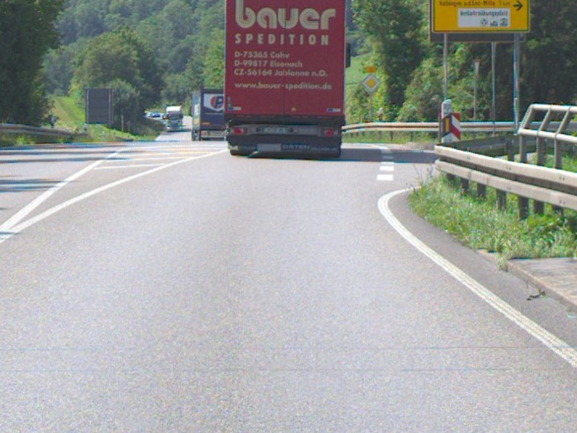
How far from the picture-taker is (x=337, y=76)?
58236mm

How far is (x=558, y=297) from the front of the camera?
19846 mm

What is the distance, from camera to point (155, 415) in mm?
12857

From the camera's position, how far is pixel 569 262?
22.6 meters

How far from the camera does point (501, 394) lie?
45.9ft

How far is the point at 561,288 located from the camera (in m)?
20.4

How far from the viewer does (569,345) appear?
646 inches

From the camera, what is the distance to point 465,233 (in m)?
28.4

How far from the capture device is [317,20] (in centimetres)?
5820
